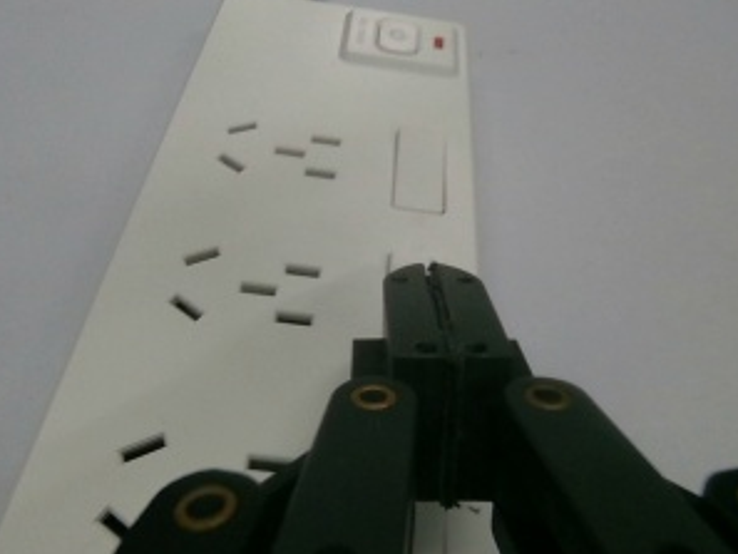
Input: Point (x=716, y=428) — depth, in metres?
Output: 0.139
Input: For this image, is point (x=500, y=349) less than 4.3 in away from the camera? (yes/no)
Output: Yes
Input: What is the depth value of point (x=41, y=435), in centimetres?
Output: 9.8
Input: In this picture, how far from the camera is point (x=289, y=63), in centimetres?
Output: 16.6
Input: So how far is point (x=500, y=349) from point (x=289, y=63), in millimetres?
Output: 124
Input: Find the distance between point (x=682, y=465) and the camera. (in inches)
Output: 5.2
